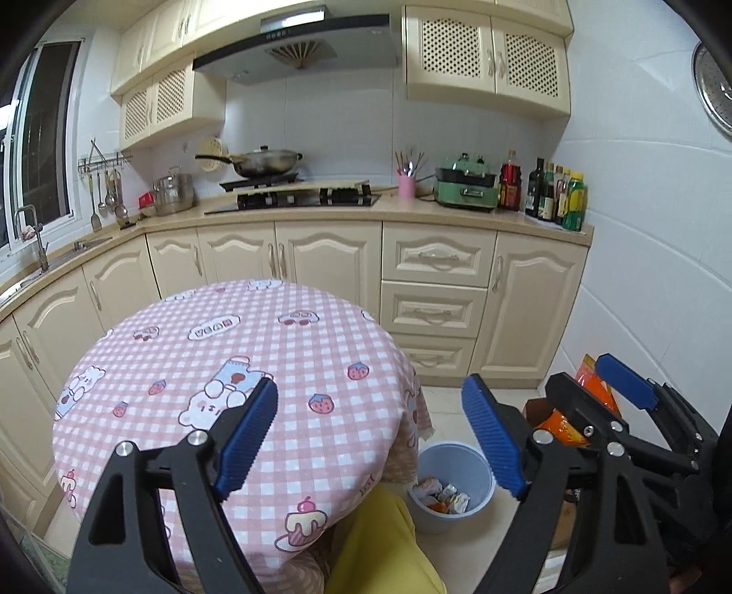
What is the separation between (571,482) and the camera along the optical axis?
5.6 cm

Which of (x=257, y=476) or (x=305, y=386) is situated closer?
(x=257, y=476)

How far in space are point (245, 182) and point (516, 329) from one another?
1315 millimetres

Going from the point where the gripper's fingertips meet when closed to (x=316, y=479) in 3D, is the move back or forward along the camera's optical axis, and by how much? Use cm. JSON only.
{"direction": "forward", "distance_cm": 7.9}

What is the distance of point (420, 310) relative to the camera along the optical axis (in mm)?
1072

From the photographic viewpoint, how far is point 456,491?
74.8cm

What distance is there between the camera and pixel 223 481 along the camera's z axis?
60 mm

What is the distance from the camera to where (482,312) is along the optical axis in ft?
3.39

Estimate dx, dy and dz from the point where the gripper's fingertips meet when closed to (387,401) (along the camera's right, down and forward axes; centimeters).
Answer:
(2.1, 7.0, 16.5)

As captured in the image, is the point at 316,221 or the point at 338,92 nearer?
the point at 316,221

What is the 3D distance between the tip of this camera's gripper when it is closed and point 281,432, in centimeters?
17.7

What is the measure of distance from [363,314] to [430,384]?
2.990 feet

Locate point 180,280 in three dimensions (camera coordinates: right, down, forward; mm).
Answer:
(-934, -127, 1172)

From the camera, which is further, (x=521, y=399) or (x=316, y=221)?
(x=521, y=399)

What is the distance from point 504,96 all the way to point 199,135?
176.5 cm

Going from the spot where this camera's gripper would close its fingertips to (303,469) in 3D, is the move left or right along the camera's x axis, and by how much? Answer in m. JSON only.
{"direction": "left", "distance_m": 0.058}

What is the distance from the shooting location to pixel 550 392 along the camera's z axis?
11.6 cm

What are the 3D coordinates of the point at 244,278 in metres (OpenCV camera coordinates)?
(-0.527, -0.119, 1.119)

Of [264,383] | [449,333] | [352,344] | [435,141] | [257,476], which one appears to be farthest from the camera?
[435,141]

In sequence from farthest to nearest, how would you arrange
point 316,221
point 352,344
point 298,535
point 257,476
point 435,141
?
point 435,141 → point 316,221 → point 352,344 → point 257,476 → point 298,535

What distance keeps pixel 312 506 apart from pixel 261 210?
104.1 centimetres

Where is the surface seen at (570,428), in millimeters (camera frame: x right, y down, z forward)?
(680, 414, 700)

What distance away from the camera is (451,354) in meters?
1.15

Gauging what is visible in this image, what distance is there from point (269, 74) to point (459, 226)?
4.330ft

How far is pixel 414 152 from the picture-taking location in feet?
4.19

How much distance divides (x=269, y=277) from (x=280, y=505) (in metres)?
1.02

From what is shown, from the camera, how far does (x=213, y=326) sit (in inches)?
16.73
